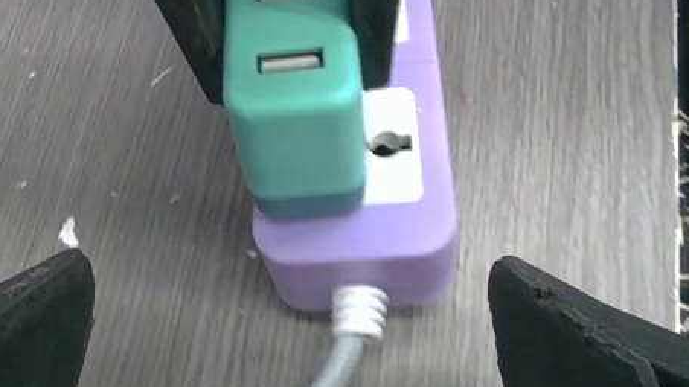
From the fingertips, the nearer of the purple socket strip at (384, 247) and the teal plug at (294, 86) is the purple socket strip.
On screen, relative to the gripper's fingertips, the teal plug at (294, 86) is higher.
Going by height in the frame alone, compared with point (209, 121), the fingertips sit lower.
